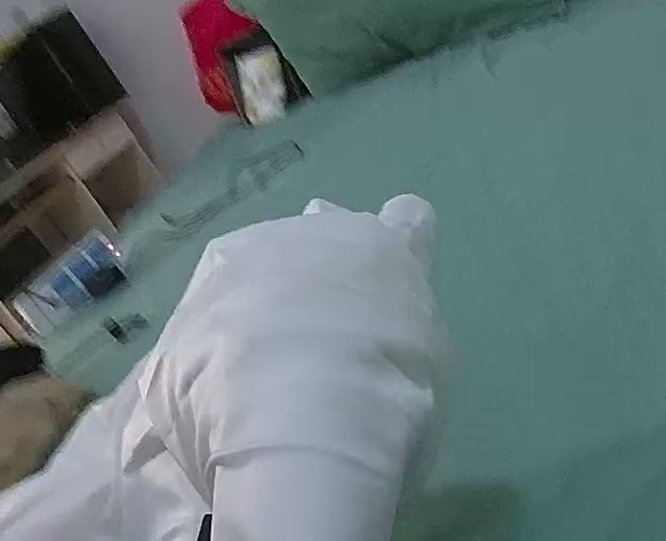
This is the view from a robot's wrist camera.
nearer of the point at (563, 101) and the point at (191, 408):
The point at (191, 408)
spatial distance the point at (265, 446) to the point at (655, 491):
0.179 meters
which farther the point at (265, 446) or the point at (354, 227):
The point at (354, 227)
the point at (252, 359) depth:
0.111 meters
